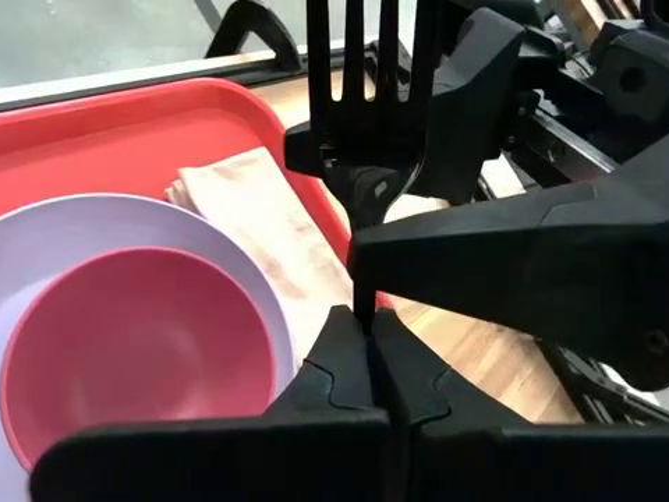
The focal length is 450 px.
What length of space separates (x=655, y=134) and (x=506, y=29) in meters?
0.053

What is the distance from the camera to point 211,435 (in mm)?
35

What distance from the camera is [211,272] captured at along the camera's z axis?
299 mm

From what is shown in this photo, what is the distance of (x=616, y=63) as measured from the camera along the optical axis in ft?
0.442

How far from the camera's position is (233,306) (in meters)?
0.308

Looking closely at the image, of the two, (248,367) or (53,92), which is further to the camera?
(53,92)

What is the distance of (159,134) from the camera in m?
0.411

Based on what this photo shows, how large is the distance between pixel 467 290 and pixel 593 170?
6.6 cm

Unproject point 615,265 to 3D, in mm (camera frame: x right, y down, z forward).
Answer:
(60, 3, 96)

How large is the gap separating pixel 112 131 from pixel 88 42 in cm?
126.3

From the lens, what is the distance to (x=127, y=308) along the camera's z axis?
0.971ft

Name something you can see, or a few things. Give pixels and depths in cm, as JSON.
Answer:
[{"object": "black fork", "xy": [358, 84], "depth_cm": 9.6}]

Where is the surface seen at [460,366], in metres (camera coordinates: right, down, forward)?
(0.143, 0.130, 0.511)

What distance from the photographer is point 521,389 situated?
0.552 metres

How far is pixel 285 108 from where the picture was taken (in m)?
0.503

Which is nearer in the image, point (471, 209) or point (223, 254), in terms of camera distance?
point (471, 209)

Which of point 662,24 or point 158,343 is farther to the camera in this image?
point 158,343

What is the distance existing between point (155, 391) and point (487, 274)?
0.281 meters
